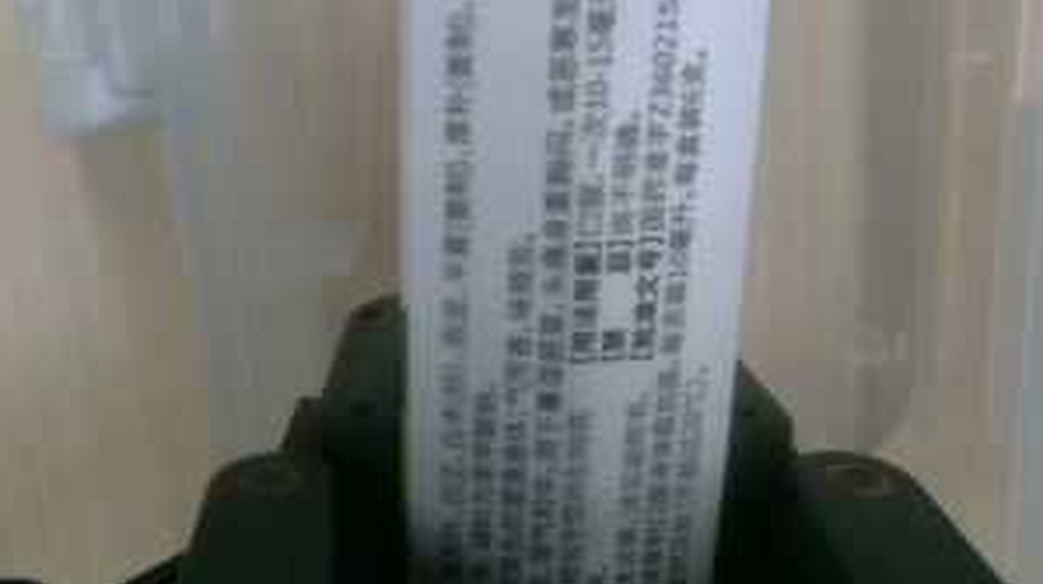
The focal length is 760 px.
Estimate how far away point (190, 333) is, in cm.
22.4
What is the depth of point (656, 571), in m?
0.074
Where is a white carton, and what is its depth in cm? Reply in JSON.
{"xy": [589, 236], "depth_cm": 6.4}
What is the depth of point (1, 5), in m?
0.199
